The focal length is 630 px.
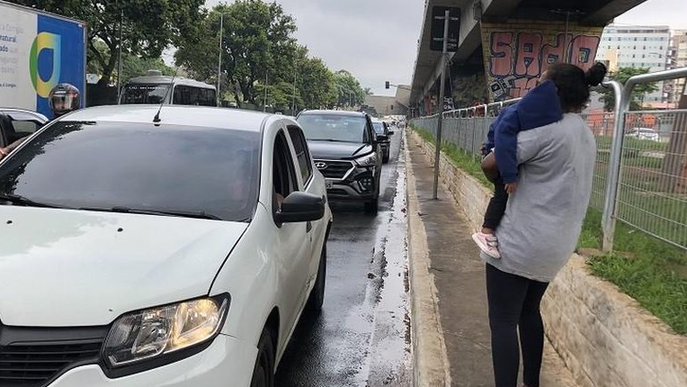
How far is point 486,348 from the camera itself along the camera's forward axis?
4279 mm

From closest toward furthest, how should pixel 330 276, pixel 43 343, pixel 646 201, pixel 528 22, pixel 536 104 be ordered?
pixel 43 343 → pixel 536 104 → pixel 646 201 → pixel 330 276 → pixel 528 22

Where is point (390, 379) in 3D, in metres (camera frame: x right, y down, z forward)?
(0.32, 1.26, 4.37)

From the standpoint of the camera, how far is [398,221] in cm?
1087

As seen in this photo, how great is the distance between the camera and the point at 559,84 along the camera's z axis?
2.96 m

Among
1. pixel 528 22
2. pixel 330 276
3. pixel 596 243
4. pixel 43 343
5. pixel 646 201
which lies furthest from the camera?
pixel 528 22

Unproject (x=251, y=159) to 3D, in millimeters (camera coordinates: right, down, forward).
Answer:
(-540, -198, 3665)

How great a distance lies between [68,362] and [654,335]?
2.38 metres

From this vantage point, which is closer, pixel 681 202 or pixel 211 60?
pixel 681 202

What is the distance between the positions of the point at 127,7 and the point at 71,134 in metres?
20.8

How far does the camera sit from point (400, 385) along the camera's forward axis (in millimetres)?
4273

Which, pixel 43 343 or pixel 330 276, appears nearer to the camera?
pixel 43 343

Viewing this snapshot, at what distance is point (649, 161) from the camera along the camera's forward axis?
3677 millimetres

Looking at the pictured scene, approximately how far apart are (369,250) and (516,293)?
537 cm

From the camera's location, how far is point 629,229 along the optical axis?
4.01 meters

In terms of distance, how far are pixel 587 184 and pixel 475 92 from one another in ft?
149

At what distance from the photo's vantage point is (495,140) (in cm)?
300

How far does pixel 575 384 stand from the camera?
3711 millimetres

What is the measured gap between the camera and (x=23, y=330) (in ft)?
7.33

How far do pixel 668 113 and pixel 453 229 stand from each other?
520 centimetres

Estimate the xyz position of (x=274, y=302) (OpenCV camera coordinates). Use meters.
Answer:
(-0.33, 0.52, 3.03)

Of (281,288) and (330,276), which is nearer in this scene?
(281,288)

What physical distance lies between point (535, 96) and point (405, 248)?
19.5 feet
